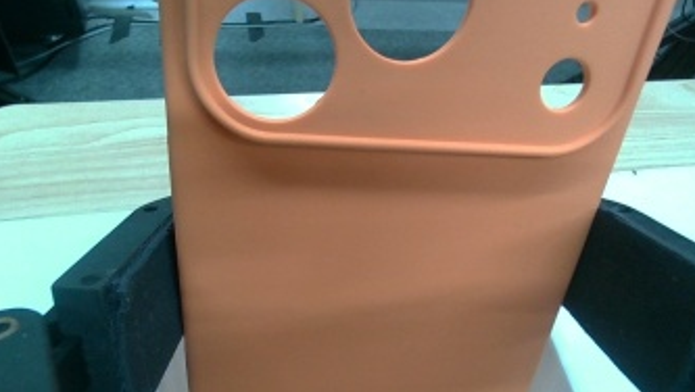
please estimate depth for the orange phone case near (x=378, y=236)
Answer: Roughly 3.1 in
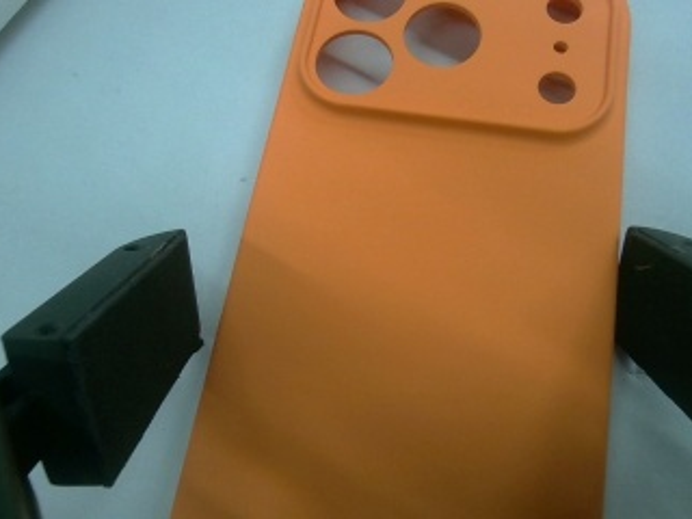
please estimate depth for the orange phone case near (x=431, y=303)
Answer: Roughly 3.5 in
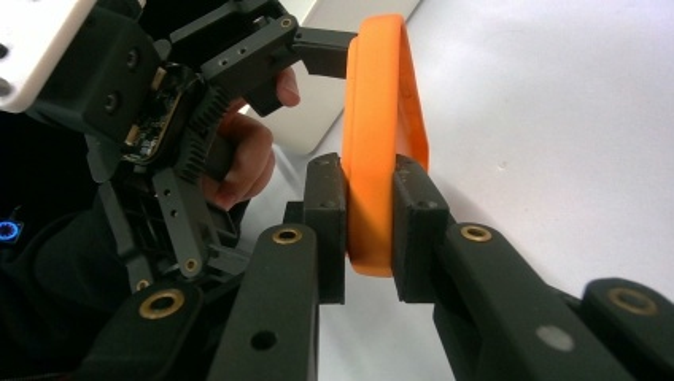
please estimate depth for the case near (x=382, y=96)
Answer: Roughly 3.7 in
